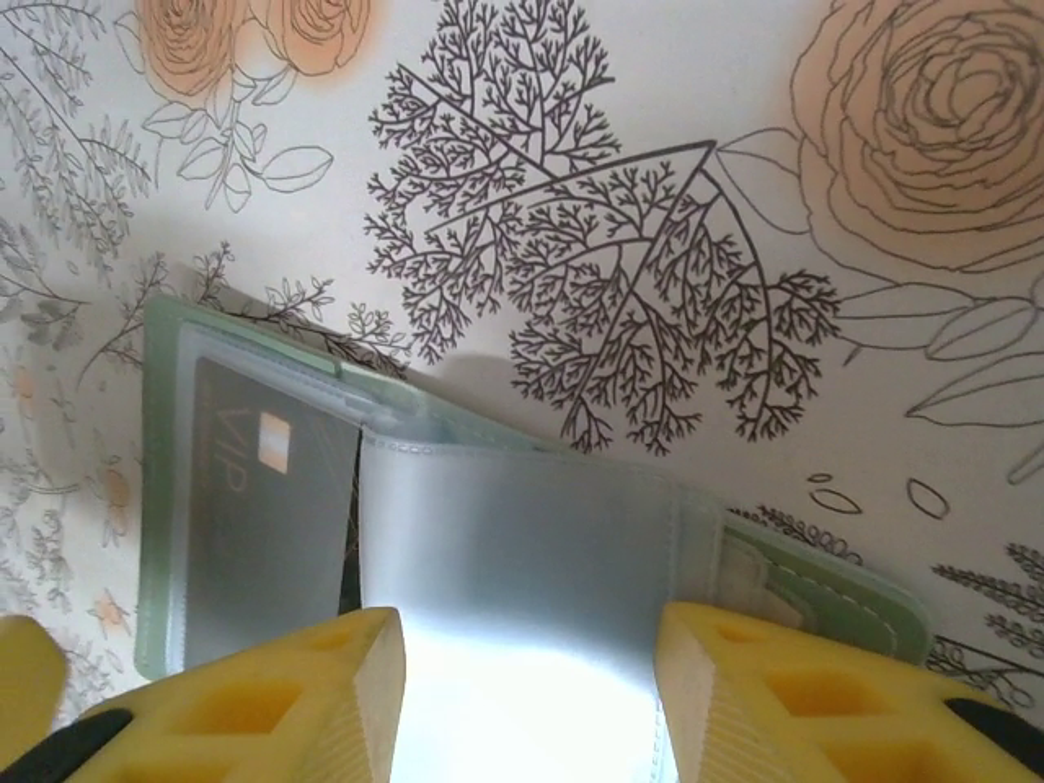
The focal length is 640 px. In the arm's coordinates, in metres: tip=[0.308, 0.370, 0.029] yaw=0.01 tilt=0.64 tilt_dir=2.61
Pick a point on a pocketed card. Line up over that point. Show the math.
Pocketed card: pixel (263, 508)
Where the gripper would land: (565, 608)
Error right in the picture ≈ -0.072 m
Error up in the picture ≈ 0.006 m
Picture right, in the arm's axes = (cos(yaw), sin(yaw)) = (cos(0.01), sin(0.01)) = (1.000, 0.010)
Picture up, in the arm's axes = (-sin(yaw), cos(yaw)) = (-0.010, 1.000)
Move = error right × picture right + error up × picture up = -0.072 × (1.000, 0.010) + 0.006 × (-0.010, 1.000) = (-0.072, 0.005) m
Goal = tip + move = (0.308, 0.370) + (-0.072, 0.005) = (0.236, 0.375) m
Length of the move = √((-0.072)² + 0.005²) = 0.072 m
Lined up before moving (within 0.02 m)? 0.072 ≥ 0.02, so no
